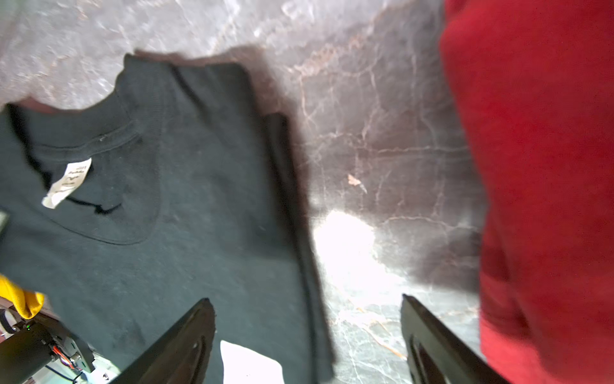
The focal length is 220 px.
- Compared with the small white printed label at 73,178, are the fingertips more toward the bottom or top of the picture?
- bottom
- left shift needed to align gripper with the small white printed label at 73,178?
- yes
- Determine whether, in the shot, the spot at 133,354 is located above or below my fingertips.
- below
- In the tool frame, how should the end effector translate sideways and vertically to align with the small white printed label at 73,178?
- 17.7 cm to the left and 2.1 cm up
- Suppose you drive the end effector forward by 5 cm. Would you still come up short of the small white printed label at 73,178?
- yes
